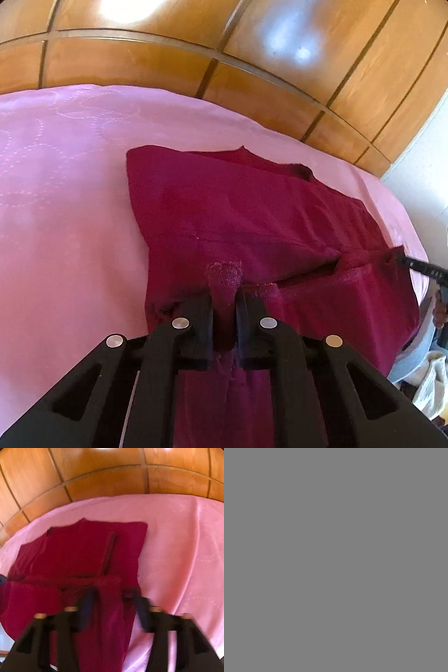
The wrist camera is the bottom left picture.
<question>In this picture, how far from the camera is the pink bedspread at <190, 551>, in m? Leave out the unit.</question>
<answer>0.185</answer>
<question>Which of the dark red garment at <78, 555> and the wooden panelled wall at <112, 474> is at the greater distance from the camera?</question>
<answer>wooden panelled wall</answer>
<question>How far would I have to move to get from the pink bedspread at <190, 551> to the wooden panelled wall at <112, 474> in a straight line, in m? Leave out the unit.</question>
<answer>0.451</answer>
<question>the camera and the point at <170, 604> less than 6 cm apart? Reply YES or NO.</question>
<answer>NO</answer>
